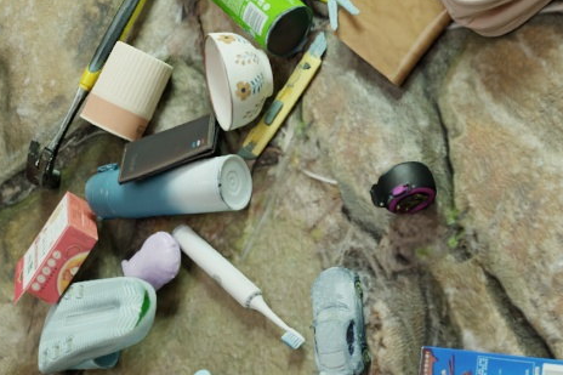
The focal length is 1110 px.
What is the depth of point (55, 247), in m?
1.373
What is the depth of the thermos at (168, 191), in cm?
132.6
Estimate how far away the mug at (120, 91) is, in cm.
140.7
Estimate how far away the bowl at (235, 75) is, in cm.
127.9
